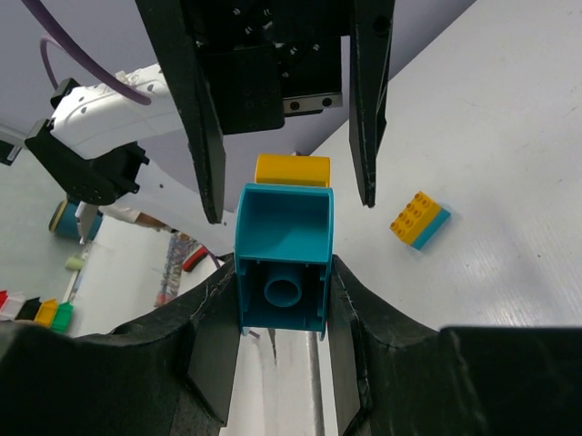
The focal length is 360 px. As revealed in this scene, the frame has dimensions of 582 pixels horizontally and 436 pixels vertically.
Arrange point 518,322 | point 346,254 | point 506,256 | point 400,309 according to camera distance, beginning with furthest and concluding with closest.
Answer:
1. point 346,254
2. point 400,309
3. point 506,256
4. point 518,322

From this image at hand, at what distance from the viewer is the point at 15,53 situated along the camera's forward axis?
2.043 ft

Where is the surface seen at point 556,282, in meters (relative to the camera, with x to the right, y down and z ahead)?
(0.244, 0.062, 0.334)

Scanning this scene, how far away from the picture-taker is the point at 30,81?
0.661m

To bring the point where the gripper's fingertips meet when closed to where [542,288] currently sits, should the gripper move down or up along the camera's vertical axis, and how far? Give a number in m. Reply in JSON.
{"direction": "down", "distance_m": 0.051}

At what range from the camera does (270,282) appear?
0.127 meters

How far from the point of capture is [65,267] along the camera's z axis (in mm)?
2384

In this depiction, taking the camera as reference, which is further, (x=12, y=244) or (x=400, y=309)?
(x=12, y=244)

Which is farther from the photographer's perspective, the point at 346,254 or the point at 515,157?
the point at 346,254

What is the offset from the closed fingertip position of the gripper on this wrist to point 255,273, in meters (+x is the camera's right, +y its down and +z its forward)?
(-0.011, 0.004, -0.009)

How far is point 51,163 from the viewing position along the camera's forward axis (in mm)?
389

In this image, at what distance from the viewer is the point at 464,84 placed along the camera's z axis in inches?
20.47

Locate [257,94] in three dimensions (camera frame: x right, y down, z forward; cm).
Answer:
(-2.3, -6.9, 20.2)

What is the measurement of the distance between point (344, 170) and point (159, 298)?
2.001 m

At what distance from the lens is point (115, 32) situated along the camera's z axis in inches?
24.32

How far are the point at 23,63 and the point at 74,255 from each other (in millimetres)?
2176

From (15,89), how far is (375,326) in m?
0.855

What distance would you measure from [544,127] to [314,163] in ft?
1.238

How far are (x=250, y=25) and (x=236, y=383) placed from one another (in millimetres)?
673

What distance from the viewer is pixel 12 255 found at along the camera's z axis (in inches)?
85.67

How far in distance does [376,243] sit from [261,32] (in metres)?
0.402

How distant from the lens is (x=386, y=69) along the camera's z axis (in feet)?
0.544

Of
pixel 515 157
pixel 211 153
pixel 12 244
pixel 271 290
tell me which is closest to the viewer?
pixel 271 290

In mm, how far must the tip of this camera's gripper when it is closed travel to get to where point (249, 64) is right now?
109

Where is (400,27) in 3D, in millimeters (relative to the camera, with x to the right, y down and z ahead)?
(185, -341, 640)

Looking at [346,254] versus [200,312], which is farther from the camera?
[346,254]

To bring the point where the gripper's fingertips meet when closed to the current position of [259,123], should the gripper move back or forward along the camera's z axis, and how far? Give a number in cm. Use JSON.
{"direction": "forward", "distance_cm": 6.8}
